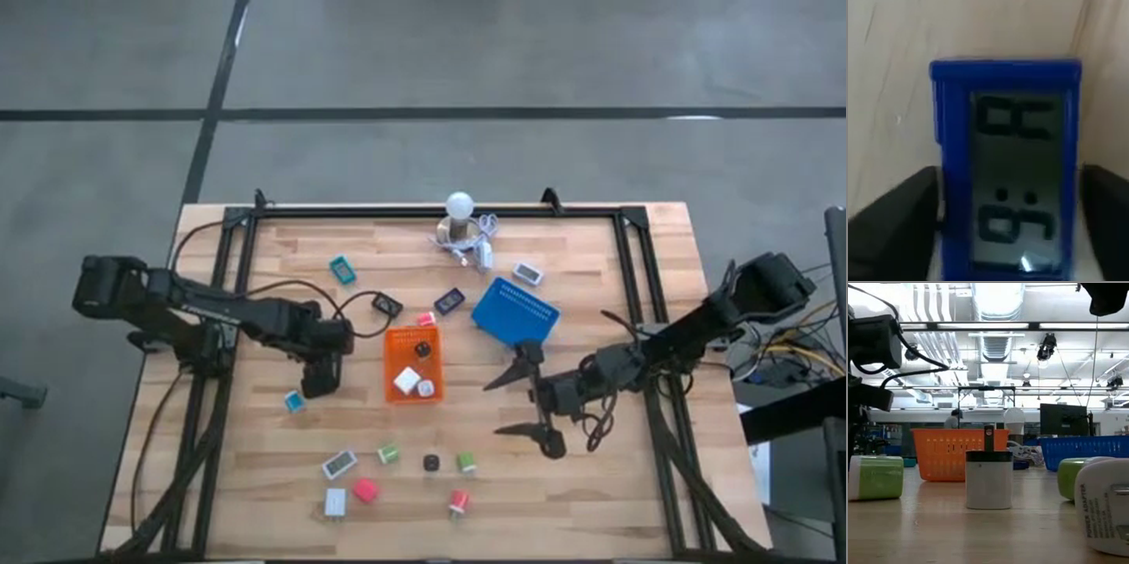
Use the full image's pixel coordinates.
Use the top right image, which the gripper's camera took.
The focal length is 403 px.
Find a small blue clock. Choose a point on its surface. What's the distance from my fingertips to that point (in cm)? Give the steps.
Where the fingertips would meet: pixel (1013, 180), depth ≈ 11.0 cm
Small blue clock: pixel (1008, 181), depth ≈ 9.3 cm
Ahead = object depth - fingertip depth = 9.3 - 11.0 = -1.7 cm
Right of the fingertips ≈ -0.3 cm
Down from the fingertips ≈ -0.3 cm
Distance = √(ahead² + right² + down²) = √((-1.7)² + (-0.3)² + (-0.3)²) = 1.8 cm
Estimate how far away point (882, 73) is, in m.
0.104
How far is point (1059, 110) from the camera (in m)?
0.088
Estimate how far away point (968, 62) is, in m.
0.089
